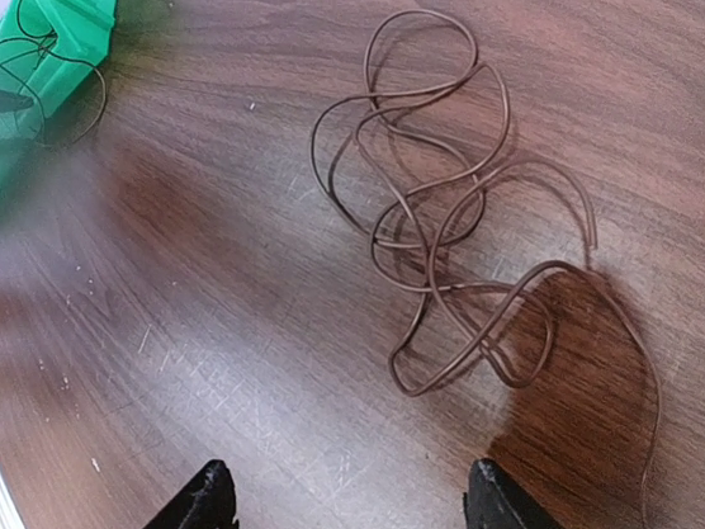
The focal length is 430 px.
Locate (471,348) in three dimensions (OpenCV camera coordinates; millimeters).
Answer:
(29, 20, 101)

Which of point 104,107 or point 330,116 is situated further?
point 104,107

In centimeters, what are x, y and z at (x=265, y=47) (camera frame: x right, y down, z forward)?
(-4.2, -10.4, 18.6)

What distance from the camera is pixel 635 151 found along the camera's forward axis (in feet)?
0.352

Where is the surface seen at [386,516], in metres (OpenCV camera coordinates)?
(0.012, 0.084, 0.127)

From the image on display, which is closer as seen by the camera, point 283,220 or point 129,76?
point 283,220

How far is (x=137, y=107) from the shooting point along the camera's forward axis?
0.235 meters

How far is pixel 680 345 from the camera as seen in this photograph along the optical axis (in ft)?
0.311

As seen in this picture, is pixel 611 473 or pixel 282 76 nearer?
pixel 611 473

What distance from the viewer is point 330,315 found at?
14.8 centimetres

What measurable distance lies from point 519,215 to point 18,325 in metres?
0.381

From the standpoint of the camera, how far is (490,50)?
134 millimetres

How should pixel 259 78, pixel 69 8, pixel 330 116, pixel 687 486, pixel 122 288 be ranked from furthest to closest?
1. pixel 69 8
2. pixel 122 288
3. pixel 259 78
4. pixel 330 116
5. pixel 687 486

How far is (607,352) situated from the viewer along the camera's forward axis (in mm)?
105

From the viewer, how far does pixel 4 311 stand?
1.027ft

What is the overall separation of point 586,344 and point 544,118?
7.0 cm

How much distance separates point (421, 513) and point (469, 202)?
3.96 inches

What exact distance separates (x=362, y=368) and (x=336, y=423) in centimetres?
2.2

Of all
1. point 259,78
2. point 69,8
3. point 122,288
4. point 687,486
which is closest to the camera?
point 687,486

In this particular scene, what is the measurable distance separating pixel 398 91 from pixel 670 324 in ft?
0.389

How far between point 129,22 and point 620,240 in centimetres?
35.5

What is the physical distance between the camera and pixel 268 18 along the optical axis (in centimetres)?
19.0

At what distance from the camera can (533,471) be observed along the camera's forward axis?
109 mm
